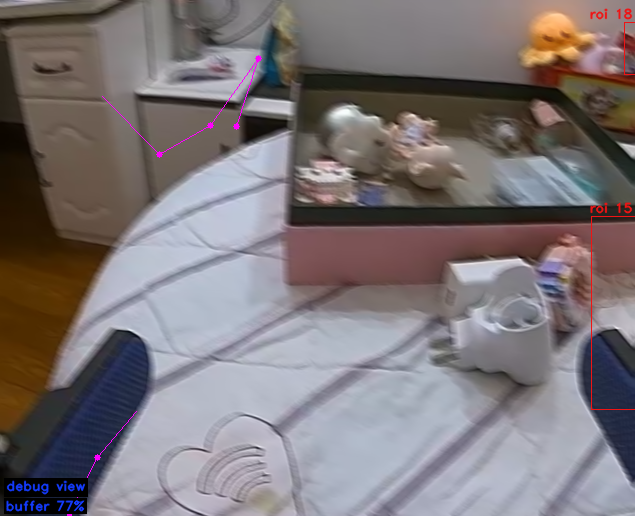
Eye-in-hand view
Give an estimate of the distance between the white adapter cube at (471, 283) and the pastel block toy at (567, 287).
Approx. 6.1 cm
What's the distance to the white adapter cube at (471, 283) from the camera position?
Approx. 28.6 cm
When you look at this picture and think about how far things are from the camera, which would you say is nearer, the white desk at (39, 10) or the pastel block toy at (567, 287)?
The pastel block toy
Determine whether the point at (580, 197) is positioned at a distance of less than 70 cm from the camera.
Yes
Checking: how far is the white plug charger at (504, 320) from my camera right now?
Approx. 27.6 cm
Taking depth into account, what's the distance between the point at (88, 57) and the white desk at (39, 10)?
Approx. 18.4 cm
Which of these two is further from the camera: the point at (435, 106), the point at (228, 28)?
The point at (228, 28)
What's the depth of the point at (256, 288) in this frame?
Approx. 32.9 cm
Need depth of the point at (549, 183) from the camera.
Approx. 37.0 cm
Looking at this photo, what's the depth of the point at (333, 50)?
Approx. 149.5 cm
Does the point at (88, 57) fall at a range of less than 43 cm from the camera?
No
